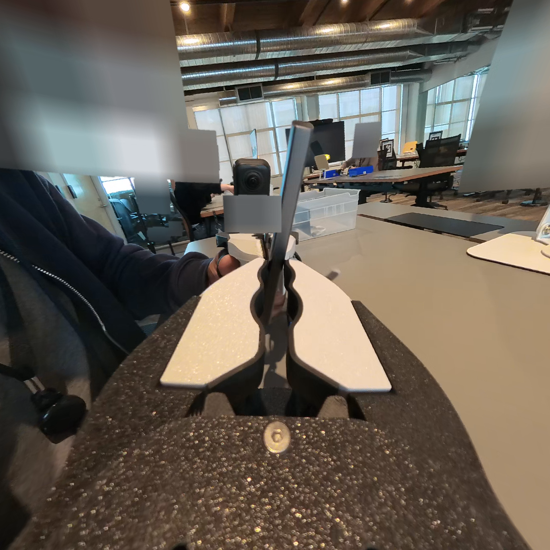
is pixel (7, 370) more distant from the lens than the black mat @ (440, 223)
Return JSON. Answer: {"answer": false}
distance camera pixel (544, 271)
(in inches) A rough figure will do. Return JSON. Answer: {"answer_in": 12}
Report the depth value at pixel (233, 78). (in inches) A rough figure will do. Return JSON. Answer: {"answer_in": 179}
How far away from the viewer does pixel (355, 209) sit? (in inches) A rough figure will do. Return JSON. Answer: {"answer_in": 24}
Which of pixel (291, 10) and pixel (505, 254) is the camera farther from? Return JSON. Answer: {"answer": "pixel (291, 10)"}
